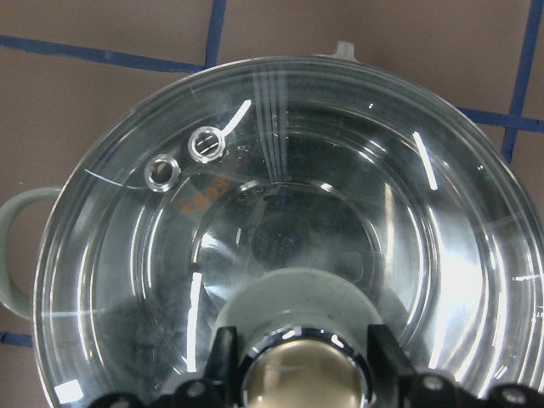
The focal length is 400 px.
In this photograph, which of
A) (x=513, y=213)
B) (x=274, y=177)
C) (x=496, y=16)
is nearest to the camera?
(x=513, y=213)

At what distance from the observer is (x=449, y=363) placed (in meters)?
0.212

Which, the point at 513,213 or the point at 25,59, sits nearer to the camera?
the point at 513,213

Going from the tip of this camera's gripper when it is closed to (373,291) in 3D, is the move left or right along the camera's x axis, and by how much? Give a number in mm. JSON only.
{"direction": "right", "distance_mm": 51}

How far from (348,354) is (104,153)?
13.4 cm

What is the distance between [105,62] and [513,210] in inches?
11.45

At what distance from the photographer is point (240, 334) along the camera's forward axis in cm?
14.6

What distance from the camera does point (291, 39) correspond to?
0.301 m

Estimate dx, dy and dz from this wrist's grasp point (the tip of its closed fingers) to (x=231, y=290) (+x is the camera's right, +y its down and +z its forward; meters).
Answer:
(-0.037, -0.005, 0.081)

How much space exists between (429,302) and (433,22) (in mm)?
209

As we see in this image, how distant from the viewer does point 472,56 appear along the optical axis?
0.301 m

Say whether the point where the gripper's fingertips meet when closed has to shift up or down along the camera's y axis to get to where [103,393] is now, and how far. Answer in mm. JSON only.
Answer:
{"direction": "down", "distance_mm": 37}

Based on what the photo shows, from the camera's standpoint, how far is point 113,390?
0.202 metres

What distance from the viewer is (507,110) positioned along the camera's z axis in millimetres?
305

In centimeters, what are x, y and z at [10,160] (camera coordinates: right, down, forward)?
(-20.8, -3.5, 31.2)

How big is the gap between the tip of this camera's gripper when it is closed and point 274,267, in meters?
0.093

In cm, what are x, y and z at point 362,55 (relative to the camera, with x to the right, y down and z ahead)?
(6.8, -11.3, 30.2)

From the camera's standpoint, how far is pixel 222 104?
0.191 m

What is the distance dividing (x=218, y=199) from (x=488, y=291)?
0.151 metres

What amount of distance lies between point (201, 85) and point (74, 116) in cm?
17.8

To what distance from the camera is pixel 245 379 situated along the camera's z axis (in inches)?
5.02

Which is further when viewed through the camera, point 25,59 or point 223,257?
point 25,59

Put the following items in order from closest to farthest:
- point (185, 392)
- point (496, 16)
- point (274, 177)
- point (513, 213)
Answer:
point (185, 392) < point (513, 213) < point (274, 177) < point (496, 16)

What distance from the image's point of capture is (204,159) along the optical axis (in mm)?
211

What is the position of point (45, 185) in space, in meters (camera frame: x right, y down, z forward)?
(-0.182, -0.015, 0.314)

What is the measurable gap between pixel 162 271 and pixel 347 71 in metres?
0.148

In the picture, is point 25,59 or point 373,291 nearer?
point 373,291
